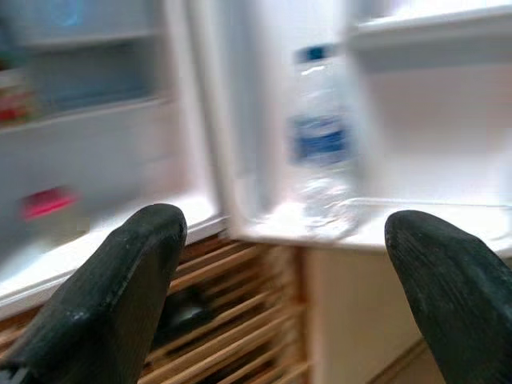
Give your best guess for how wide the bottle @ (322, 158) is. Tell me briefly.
To grasp the bottle @ (322, 158), the gripper must open about 2.4 inches.
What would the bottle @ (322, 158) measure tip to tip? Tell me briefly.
The real-world length of the bottle @ (322, 158) comes to approximately 8.1 inches.
